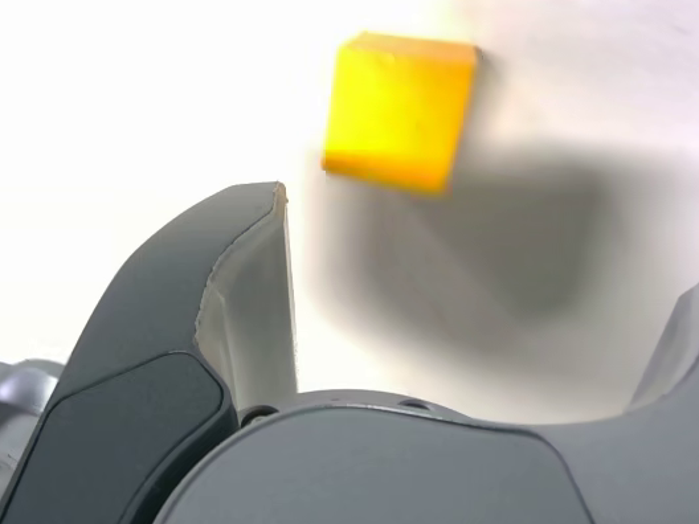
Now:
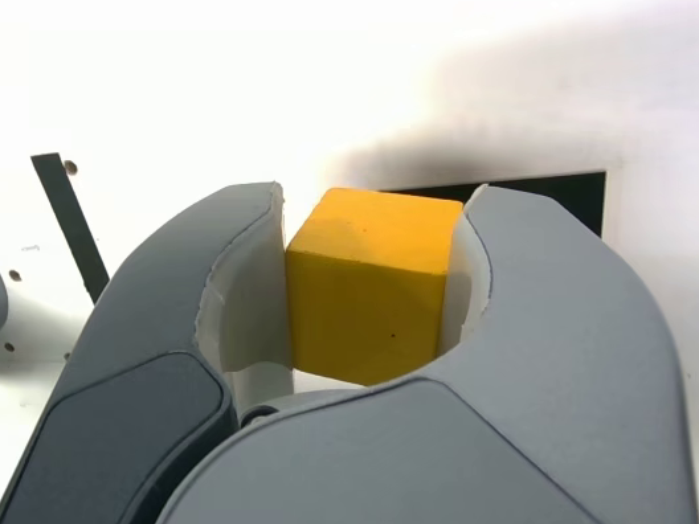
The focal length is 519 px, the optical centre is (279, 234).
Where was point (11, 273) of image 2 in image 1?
hidden
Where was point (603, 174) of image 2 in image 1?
out of view
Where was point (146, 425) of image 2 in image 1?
on the gripper
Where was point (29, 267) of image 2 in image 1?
hidden
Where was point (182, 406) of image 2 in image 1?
on the gripper
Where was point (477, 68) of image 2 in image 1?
out of view
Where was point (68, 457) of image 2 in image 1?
on the gripper
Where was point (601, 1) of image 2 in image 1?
out of view
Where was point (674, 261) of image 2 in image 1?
out of view
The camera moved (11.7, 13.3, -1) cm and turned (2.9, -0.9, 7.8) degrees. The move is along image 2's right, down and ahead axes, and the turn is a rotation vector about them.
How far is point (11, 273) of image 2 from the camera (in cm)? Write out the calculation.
Same point in image 1: hidden, so can't triangulate
Estimated depth ≈ 33.9 cm
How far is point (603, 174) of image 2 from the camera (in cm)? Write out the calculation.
Same point in image 1: out of view, so can't triangulate
Estimated depth ≈ 22.2 cm
